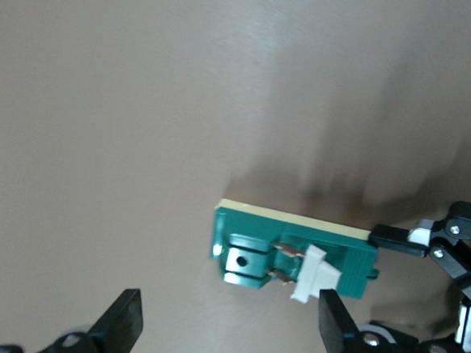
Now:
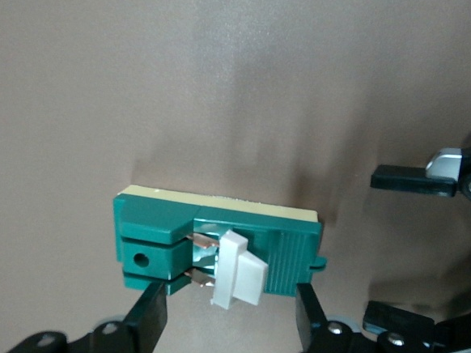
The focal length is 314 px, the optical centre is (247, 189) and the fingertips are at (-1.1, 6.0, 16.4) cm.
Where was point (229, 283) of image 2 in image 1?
[309, 284]
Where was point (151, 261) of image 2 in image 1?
[249, 262]
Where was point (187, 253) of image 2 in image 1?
[272, 258]
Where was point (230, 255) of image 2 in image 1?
[313, 263]
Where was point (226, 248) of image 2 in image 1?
[310, 258]
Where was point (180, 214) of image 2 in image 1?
[271, 228]
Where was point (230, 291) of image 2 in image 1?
[309, 289]
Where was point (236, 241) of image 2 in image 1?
[319, 254]
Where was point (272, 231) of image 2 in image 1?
[341, 247]
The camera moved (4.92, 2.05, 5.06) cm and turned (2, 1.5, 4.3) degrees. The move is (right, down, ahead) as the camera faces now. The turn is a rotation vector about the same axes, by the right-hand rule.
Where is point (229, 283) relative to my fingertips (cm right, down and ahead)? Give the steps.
In image 1: (309, 284)
Lens distortion: small
Corrected for the turn = (309, 284) rotated by (-2, -1.5, -4.3) degrees = (309, 291)
Shift in x = 309 - 229 = 80 px
Pixels from centre = 309 - 247 = 62 px
Depth = (focal length * move right - pixels from centre * move ahead) / shift = (314 * 4.92 - 62 * 5.06) / 80 = (1544.88 - 313.72) / 80 = 1231.16 / 80 = 15.4 cm
Right of the camera = (x - centre x) * depth / focal length = (229 - 247) * 15.4 / 314 = -0.9 cm
Down from the camera = (y - centre y) * depth / focal length = (283 - 189) * 15.4 / 314 = 4.6 cm
From the fingertips = (right, down, depth) - fingertips = (-0.9, 4.6, 15.4) - (-1.1, 6.0, 16.4) = (0.2, -1.4, -1.0) cm
Is that point where the fingertips would close? maybe
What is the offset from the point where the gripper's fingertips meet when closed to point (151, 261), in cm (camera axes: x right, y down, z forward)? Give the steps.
In image 1: (249, 262)
Lens distortion: small
Corrected for the turn = (249, 262) rotated by (-2, -1.5, -4.3) degrees = (247, 274)
Shift in x = 247 - 151 = 96 px
Pixels from centre = 247 - 247 = 0 px
Depth = (focal length * move right - pixels from centre * move ahead) / shift = (314 * 4.92 - 0 * 5.06) / 96 = (1544.88 - 0) / 96 = 1544.88 / 96 = 16.1 cm
Right of the camera = (x - centre x) * depth / focal length = (151 - 247) * 16.1 / 314 = -4.9 cm
Down from the camera = (y - centre y) * depth / focal length = (261 - 189) * 16.1 / 314 = 3.7 cm
From the fingertips = (right, down, depth) - fingertips = (-4.9, 3.7, 16.1) - (-1.1, 6.0, 16.4) = (-3.8, -2.3, -0.3) cm
Is that point where the fingertips would close? no
